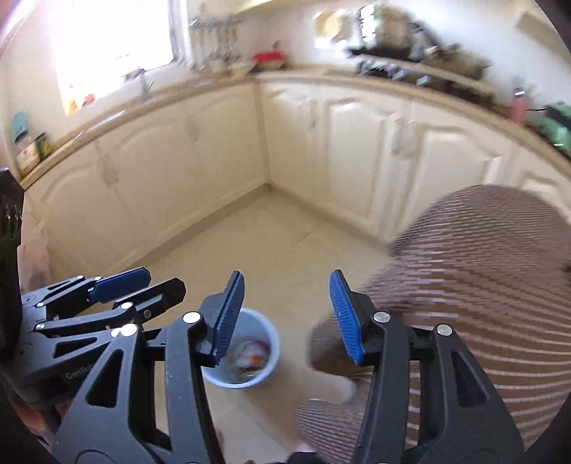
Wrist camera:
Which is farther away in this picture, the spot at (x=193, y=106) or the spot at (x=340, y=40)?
spot at (x=340, y=40)
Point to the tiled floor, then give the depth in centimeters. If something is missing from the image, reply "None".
(x=286, y=257), 106.4 centimeters
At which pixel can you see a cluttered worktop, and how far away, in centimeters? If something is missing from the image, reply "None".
(x=410, y=77), 59.6 centimeters
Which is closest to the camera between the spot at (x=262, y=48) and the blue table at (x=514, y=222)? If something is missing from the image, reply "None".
None
